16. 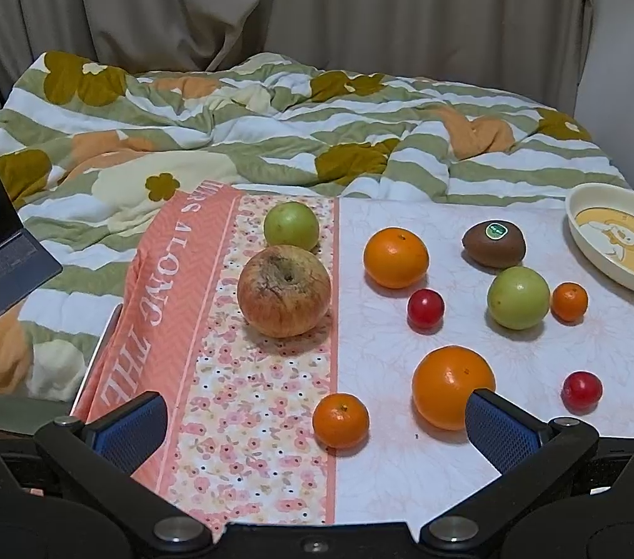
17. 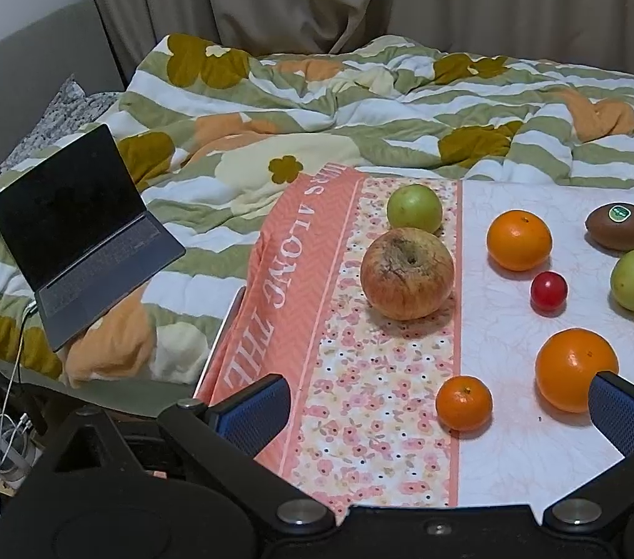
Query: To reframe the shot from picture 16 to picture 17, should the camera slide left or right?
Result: left
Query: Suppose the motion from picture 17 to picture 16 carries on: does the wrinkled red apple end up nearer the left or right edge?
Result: left
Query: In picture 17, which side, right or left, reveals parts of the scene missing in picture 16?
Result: left
